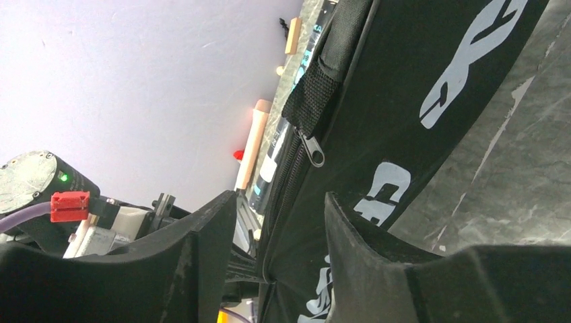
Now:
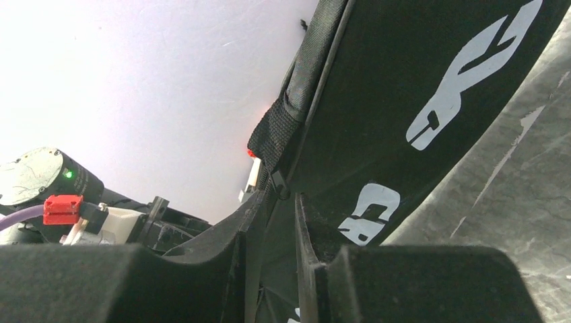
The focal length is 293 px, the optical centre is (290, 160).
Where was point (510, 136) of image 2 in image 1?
[503, 110]
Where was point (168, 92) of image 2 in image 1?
[147, 97]
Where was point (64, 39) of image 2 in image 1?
[31, 45]
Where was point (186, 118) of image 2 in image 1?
[168, 123]
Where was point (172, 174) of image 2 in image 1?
[156, 183]
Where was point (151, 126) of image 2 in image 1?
[131, 134]
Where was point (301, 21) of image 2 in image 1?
[281, 19]
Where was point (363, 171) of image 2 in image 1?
[373, 145]
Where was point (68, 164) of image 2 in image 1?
moved
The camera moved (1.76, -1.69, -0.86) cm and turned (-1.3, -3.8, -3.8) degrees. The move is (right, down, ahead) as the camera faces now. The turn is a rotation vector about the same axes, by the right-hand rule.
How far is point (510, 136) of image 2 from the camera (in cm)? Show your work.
In image 1: (503, 110)
Lens distortion: small
Corrected for the turn = (503, 110) rotated by (1.3, 3.8, 3.8) degrees = (538, 116)
Parallax in x = 538 - 510 = 28 px
Pixels from centre = 538 - 290 = 248 px
Depth = (focal length * move right - pixels from centre * move ahead) / parallax = (293 * 1.76 - 248 * (-0.86)) / 28 = (515.68 - (-213.28)) / 28 = 728.96 / 28 = 26.0 cm
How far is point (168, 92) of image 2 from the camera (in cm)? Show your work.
In image 1: (147, 97)
Lens distortion: small
Corrected for the turn = (147, 97) rotated by (1.3, 3.8, 3.8) degrees = (174, 83)
Parallax in y = 83 - 92 = -9 px, too small to triangulate
Estimated depth: about 66.7 cm
